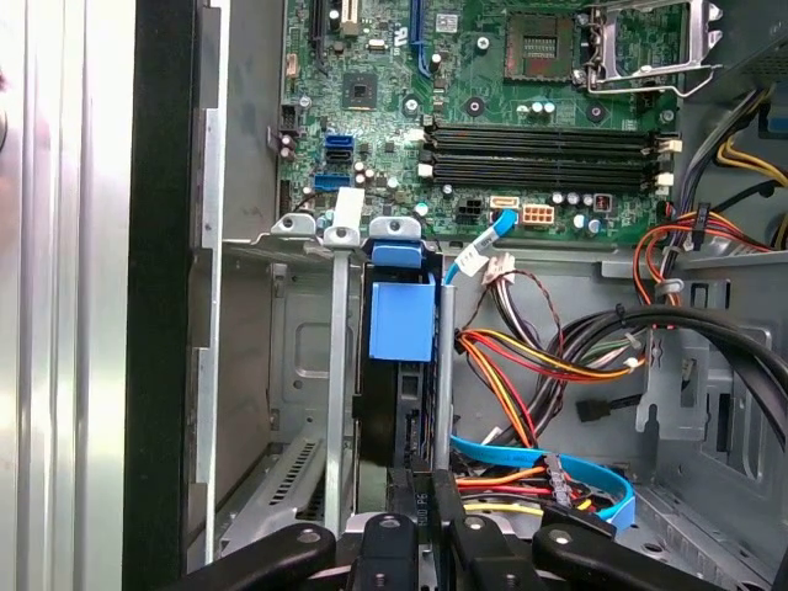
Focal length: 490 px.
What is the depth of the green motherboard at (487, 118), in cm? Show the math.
Physical size ≈ 24.1 cm
Edges: (282, 114), (675, 123)
Apparent size = √((675 - 282)² + (123 - 114)²) = 393 px
Depth = focal length × physical size / apparent size = 490 × 24.1 / 393 = 30.0 cm
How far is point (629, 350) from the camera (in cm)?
29.9
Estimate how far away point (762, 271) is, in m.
0.22
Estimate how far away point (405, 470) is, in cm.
15.4
